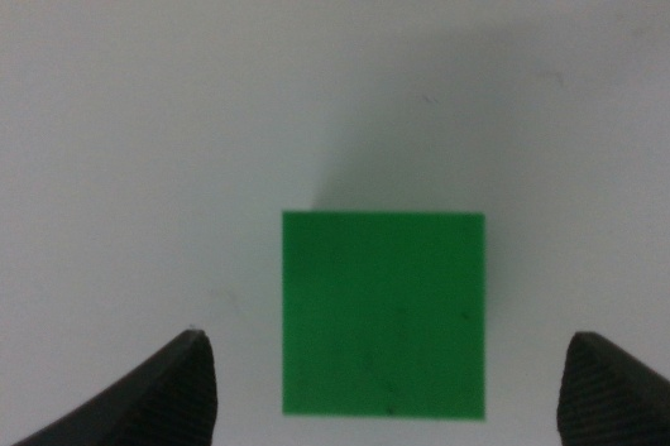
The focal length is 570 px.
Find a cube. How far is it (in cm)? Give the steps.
Position in the image: (382, 313)
Opposite edges: (383, 211), (383, 416)
Apparent size = 416 - 211 = 205 px
Actual size ~ 4.7 cm
Distance = focal length * actual size / apparent size = 570 * 4.7 / 205 = 13.1 cm
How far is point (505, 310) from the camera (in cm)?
18.0
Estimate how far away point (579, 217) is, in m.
0.179
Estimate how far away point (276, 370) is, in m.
0.182
